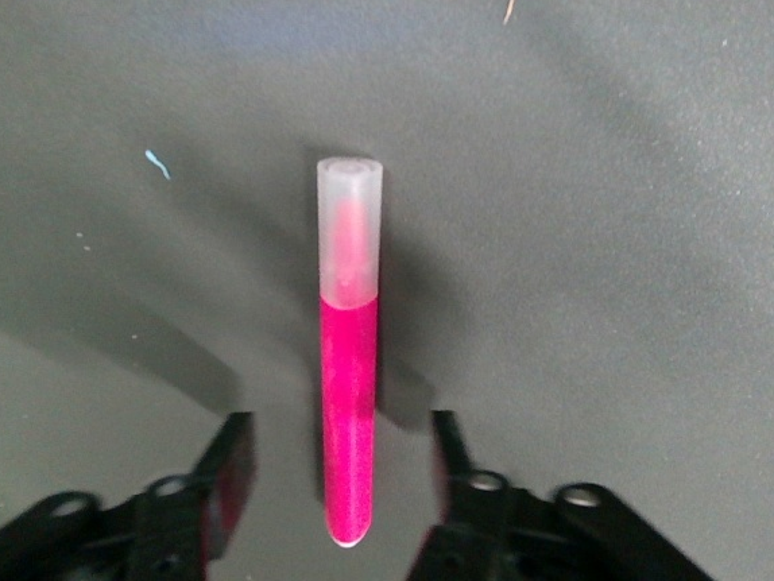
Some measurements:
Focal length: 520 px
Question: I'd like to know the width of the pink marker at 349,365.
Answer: A gripper closing on the pink marker at 349,365 needs an opening of about 0.6 inches.

